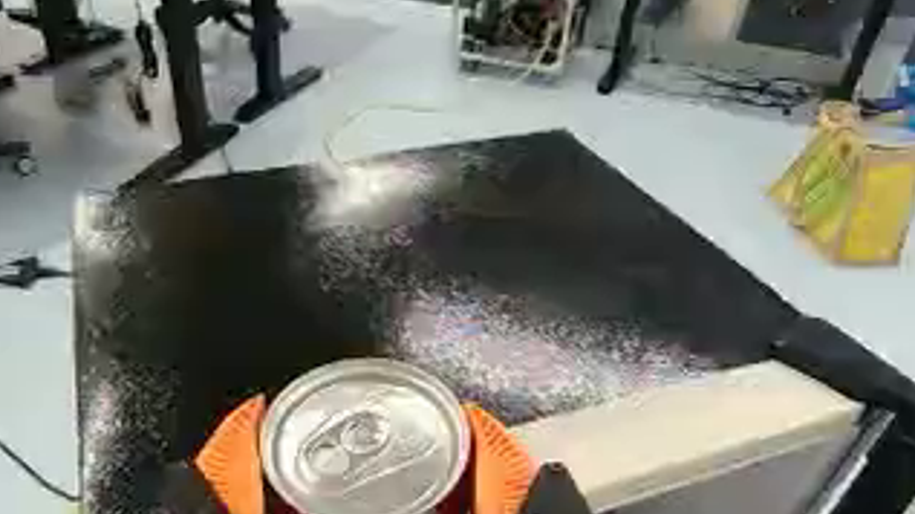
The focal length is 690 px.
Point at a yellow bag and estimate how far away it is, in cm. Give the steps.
Pixel: (847, 192)
Endpoints: (794, 159), (911, 215)
Size in the image = sqrt((911 - 794)^2 + (215 - 159)^2) = 130 px
Actual size ≈ 37.9 cm
Depth = focal length * actual size / size in the image = 690 * 37.9 / 130 = 201.2 cm
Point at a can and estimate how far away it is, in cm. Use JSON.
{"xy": [365, 440], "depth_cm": 18.7}
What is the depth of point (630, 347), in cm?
43.6
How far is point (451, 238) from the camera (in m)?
0.530
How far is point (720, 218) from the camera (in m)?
2.169
